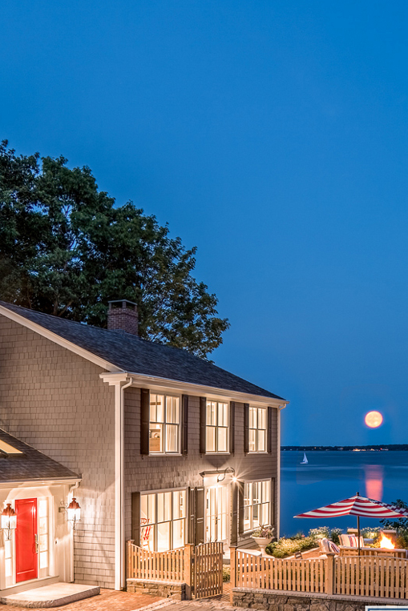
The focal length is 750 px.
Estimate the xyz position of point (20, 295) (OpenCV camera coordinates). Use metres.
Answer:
(-7.97, -0.41, 32.54)

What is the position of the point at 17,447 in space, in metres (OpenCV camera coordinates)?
(-4.30, 3.26, 17.20)

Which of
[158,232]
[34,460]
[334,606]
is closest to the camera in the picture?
[334,606]

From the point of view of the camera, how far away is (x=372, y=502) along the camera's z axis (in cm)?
1755

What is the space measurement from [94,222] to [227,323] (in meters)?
8.54

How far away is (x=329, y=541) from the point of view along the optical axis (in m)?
17.8

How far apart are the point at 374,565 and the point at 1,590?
7317 millimetres

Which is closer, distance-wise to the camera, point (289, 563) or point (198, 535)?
point (289, 563)

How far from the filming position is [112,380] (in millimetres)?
16688

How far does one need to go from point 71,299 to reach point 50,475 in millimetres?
16783

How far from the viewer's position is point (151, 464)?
17760mm

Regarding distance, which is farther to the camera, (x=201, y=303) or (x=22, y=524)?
(x=201, y=303)

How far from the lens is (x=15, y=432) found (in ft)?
59.1

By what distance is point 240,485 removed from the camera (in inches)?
902

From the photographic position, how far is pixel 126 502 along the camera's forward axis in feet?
54.2

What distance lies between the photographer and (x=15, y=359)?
18.2 metres

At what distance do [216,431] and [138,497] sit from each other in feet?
17.2

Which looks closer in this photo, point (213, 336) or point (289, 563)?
point (289, 563)

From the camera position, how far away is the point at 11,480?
49.1 feet

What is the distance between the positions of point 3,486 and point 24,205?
65.7 ft

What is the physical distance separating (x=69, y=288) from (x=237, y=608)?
64.7ft

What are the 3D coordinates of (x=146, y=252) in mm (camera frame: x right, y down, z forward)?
(-2697, -2467, 35028)

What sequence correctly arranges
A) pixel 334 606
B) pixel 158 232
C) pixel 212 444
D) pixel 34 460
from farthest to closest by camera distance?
pixel 158 232 > pixel 212 444 > pixel 34 460 > pixel 334 606
